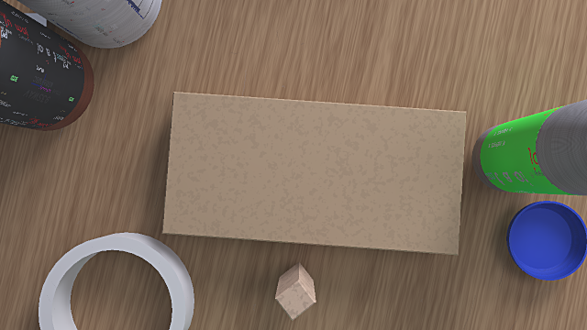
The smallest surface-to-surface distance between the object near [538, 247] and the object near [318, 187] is 1.4 inches.
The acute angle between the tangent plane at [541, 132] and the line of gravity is 0 deg.
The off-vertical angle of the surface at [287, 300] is 90 deg.
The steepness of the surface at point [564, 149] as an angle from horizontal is 71 deg.
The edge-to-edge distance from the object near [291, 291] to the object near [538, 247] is 5.1 inches.
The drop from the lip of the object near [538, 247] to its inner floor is 0.4 inches.
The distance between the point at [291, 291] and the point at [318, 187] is 2.7 inches.
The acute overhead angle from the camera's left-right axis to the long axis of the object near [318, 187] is 4 deg.
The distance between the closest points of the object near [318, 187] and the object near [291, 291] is 0.6 inches.
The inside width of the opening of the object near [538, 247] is 1.9 inches.
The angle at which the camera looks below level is 88 deg.
